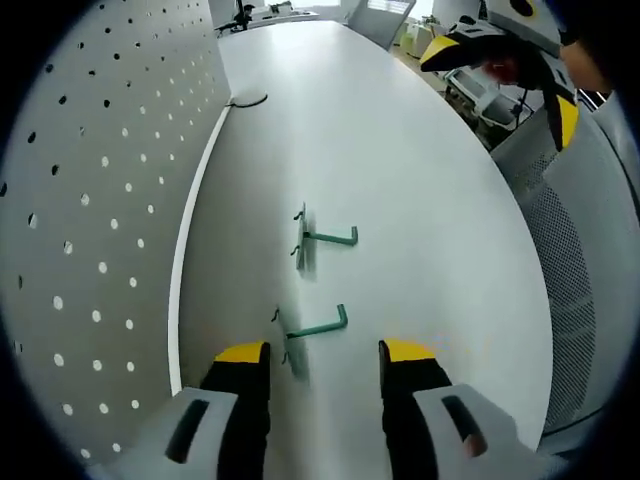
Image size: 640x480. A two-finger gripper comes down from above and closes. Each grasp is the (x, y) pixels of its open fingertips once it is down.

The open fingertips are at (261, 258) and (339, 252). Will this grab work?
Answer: Yes

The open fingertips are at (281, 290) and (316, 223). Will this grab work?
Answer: No

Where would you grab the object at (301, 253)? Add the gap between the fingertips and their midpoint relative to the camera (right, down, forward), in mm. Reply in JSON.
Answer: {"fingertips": [[267, 237], [336, 242]], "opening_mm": 49, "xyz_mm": [-15, -3, 147]}

